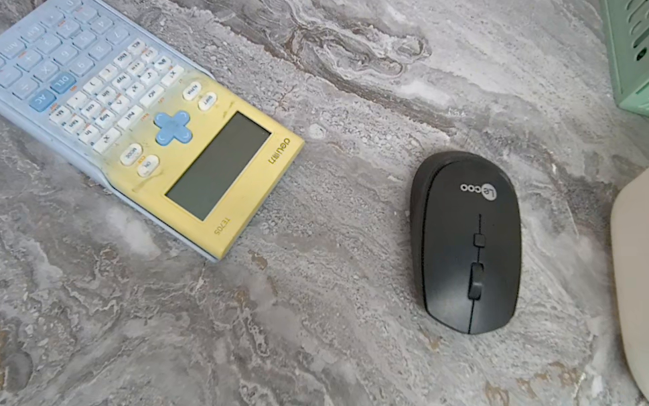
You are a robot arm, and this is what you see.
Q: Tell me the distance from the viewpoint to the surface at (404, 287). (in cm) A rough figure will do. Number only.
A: 24
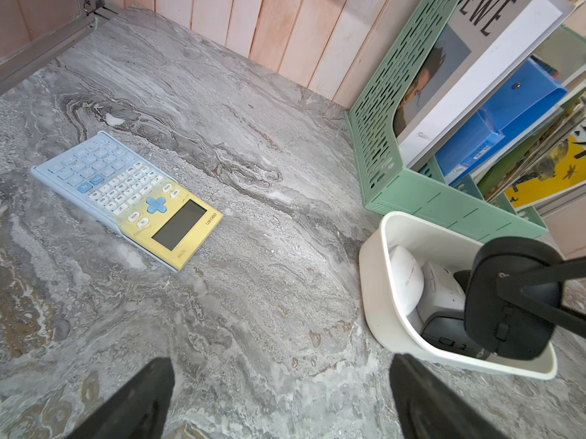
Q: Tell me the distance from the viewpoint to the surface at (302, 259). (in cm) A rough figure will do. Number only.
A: 30
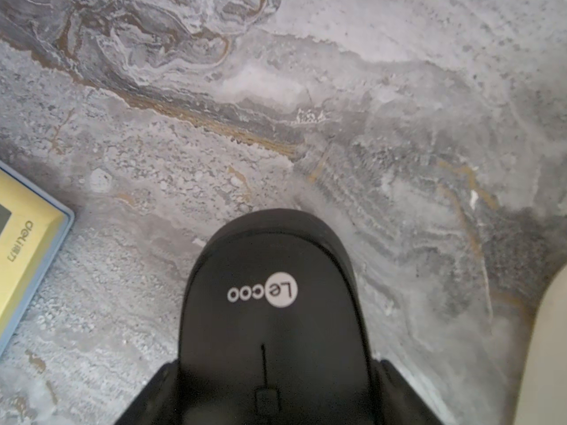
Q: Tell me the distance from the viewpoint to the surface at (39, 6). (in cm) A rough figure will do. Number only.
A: 13
